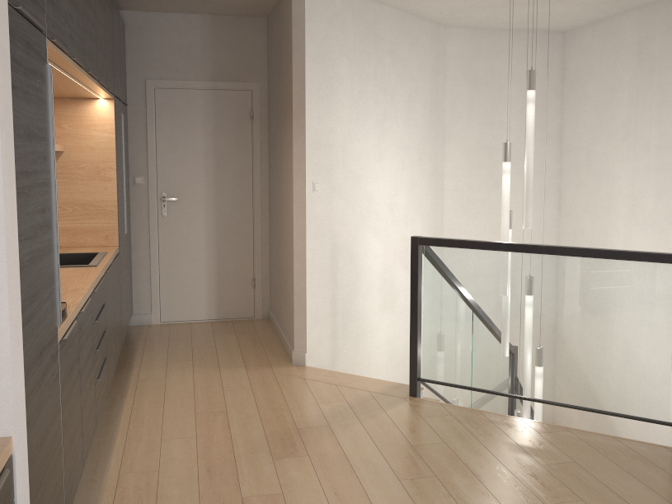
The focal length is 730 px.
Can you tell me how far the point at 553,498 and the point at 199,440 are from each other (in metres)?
1.81

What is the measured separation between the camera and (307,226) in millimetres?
5126

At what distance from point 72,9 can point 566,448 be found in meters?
3.16

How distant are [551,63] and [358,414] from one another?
172 inches

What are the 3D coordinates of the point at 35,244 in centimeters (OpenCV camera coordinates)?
(-93, -2, 231)

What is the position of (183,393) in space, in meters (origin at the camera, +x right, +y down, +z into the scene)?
(-0.96, 0.89, 4.68)

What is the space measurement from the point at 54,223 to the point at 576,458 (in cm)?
266

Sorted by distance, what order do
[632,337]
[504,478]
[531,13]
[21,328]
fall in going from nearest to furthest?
[21,328]
[504,478]
[632,337]
[531,13]

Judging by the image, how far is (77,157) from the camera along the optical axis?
16.7ft

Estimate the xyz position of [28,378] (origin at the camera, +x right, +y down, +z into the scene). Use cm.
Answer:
(-90, 37, 219)

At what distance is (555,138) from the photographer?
7121 millimetres

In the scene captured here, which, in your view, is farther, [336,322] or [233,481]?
[336,322]

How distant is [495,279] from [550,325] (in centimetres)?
40

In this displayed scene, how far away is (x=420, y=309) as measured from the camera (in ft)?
14.8

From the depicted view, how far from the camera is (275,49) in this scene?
5883 millimetres

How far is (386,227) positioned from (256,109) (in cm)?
160

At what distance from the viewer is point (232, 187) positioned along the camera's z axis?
21.5 ft

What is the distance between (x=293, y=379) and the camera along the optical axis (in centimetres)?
494

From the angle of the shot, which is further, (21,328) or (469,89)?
(469,89)

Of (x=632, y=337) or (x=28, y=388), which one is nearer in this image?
(x=28, y=388)

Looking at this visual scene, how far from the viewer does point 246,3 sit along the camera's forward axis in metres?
5.84

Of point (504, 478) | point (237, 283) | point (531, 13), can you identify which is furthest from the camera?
point (237, 283)

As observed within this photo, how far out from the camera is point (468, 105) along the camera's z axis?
6894 millimetres
